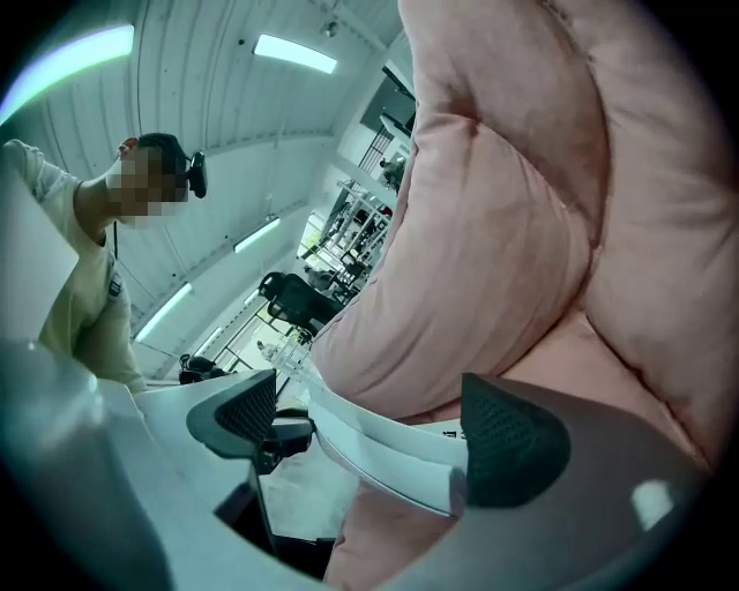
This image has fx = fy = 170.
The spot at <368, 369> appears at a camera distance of 19.1 cm.
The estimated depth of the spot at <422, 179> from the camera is 15.7 cm.
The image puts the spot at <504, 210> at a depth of 10.6 cm.
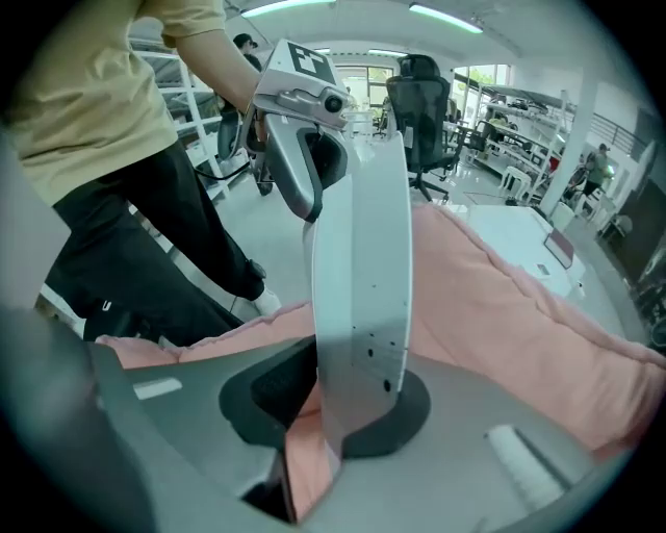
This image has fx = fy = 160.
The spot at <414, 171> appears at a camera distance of 107.3 cm.
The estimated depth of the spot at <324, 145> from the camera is 13.9 cm.
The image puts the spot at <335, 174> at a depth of 13.6 cm.
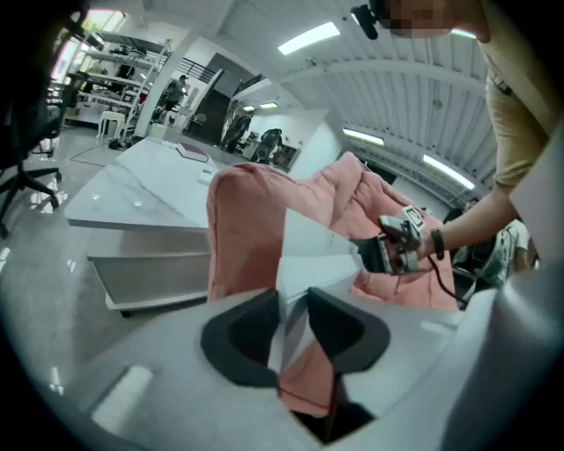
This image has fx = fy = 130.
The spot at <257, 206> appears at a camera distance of 12.0 cm.
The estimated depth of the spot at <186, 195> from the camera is 32.6 cm.
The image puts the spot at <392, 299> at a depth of 37.8 cm.
